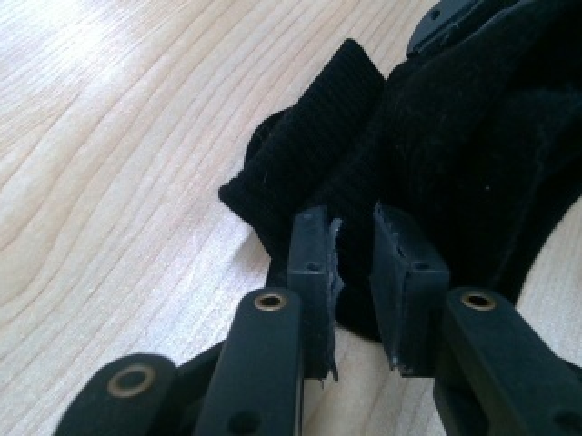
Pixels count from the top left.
Out of the surface at [461, 362] and the surface at [53, 391], which one is the farther away?
=> the surface at [53, 391]
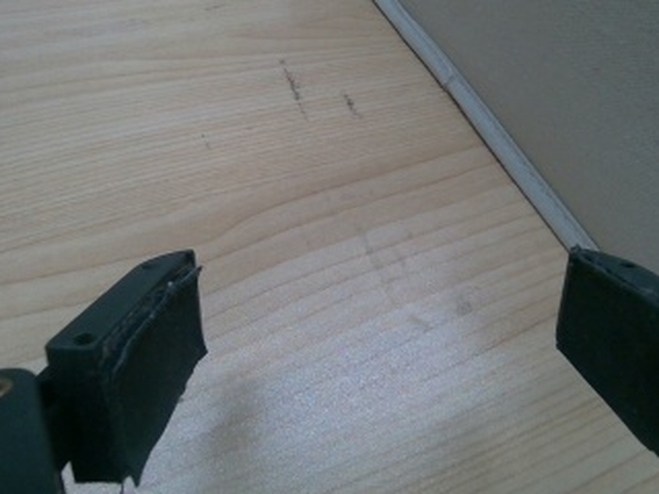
Out of the table at [204, 155] and the surface at [332, 392], which one is the farther away?
=> the table at [204, 155]
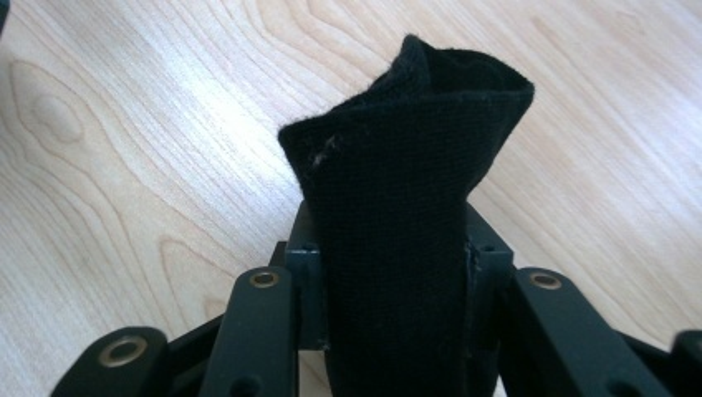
Out of the surface at [182, 308] and the folded black cloth at [406, 205], which one is the farther away?
=> the surface at [182, 308]
